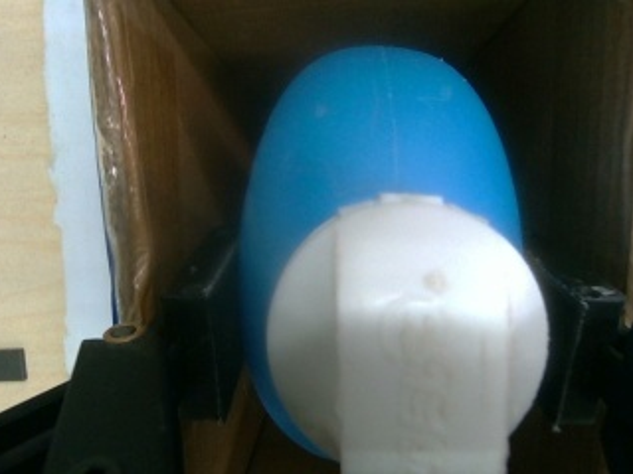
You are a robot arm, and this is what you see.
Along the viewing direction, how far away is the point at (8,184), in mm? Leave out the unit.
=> 270
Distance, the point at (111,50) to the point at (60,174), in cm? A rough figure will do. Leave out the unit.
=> 21
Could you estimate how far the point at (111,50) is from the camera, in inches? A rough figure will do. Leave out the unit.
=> 3
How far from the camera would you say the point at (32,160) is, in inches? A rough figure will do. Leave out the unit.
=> 11
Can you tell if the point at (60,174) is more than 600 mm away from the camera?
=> Nope.
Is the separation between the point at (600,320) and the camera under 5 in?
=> Yep.
